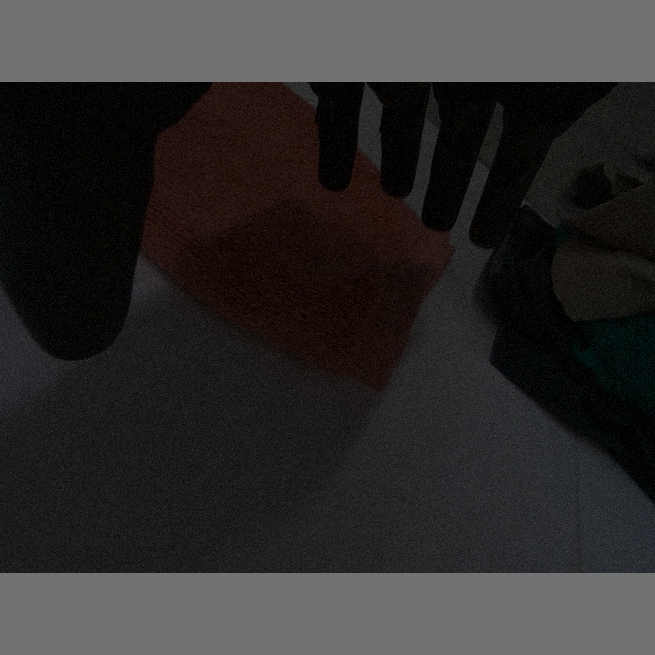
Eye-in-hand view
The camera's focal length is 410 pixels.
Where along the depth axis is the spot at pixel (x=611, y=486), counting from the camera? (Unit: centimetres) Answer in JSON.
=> {"result_cm": 21.7}
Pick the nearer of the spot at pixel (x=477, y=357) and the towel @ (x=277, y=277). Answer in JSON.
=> {"result": "towel @ (x=277, y=277)"}
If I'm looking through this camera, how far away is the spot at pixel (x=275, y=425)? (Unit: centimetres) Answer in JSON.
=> {"result_cm": 13.9}
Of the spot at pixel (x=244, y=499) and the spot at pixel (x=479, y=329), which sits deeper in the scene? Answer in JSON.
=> {"result": "spot at pixel (x=479, y=329)"}
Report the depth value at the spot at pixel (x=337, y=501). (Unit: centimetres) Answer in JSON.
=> {"result_cm": 13.2}
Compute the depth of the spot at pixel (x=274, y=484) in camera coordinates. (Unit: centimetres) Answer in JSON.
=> {"result_cm": 12.5}
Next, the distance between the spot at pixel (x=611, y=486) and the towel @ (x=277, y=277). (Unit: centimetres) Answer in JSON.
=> {"result_cm": 21.1}
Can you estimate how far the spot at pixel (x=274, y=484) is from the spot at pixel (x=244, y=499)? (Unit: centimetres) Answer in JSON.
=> {"result_cm": 1.1}
